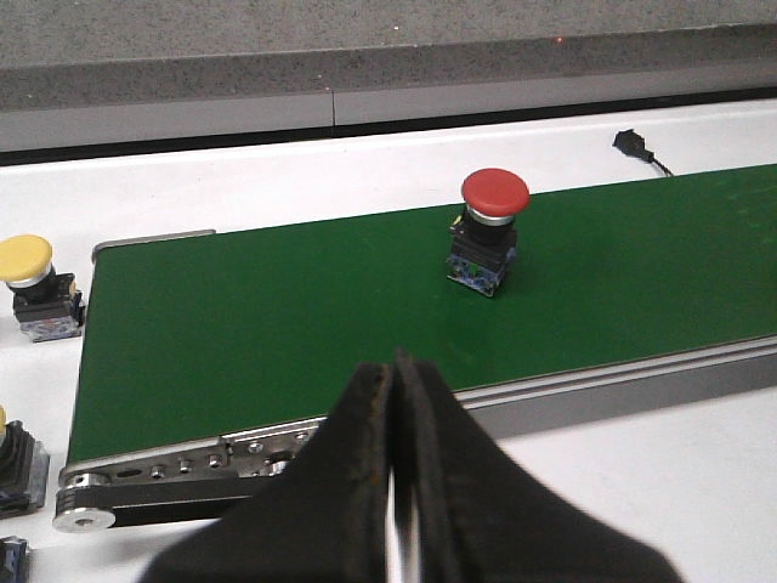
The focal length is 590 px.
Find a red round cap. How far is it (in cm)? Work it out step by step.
Location: (492, 191)
Edge pixels: (461, 192), (528, 192)
Apparent size = 528 − 461 = 67 px
True size ≈ 3.6 cm
Distance from the camera = focal length × true size / apparent size = 590 × 3.6 / 67 = 31.7 cm
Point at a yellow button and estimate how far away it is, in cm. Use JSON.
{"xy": [26, 254], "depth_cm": 38.3}
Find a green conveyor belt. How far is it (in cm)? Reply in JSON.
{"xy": [227, 333], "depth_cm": 35.5}
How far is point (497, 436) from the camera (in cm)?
38.7
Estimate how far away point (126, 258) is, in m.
0.390
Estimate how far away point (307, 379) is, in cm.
33.5
